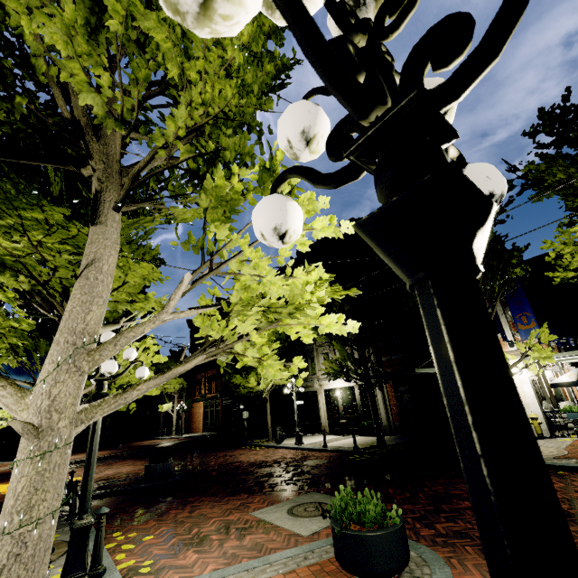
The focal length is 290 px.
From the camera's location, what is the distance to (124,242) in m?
7.62

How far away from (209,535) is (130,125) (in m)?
7.27

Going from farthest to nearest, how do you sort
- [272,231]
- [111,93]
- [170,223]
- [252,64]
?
1. [170,223]
2. [252,64]
3. [111,93]
4. [272,231]

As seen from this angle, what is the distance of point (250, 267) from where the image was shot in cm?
253

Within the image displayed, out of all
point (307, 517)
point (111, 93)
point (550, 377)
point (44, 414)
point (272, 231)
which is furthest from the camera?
point (550, 377)

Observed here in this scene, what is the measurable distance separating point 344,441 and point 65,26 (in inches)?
718

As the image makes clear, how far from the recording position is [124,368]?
7.24 m

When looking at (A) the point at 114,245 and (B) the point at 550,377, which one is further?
(B) the point at 550,377

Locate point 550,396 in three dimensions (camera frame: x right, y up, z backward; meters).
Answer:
(12.50, -5.12, -13.82)

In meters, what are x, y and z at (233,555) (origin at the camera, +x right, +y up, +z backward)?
(-0.95, -4.57, -4.95)

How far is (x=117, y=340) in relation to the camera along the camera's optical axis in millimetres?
2279

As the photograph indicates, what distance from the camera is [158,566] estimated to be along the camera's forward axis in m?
4.82

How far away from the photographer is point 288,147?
1.28 metres

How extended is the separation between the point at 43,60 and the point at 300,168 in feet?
10.0

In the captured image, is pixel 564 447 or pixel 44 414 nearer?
pixel 44 414

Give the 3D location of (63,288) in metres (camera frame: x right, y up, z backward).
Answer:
(-2.23, 0.00, -2.86)

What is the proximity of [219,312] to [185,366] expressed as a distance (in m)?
18.5

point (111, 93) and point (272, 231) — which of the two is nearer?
point (272, 231)

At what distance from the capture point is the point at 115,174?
118 inches

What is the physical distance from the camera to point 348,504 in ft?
13.7

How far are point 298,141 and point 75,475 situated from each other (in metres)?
19.7

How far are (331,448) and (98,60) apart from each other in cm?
1566

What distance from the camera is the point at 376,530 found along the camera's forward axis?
378cm
